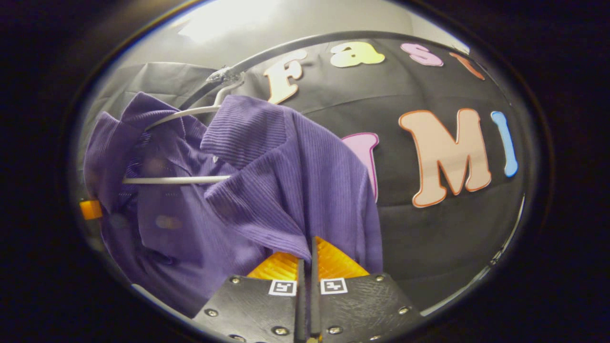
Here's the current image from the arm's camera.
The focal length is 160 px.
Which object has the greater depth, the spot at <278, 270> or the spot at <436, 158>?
spot at <436, 158>
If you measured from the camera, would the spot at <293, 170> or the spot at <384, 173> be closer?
spot at <293, 170>
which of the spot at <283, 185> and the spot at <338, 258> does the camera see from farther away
spot at <283, 185>
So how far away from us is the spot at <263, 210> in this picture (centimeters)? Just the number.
12
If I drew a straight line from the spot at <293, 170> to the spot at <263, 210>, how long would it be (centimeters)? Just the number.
5
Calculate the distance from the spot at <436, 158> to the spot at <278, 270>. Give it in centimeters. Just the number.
45
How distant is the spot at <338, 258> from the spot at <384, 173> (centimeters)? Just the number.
35
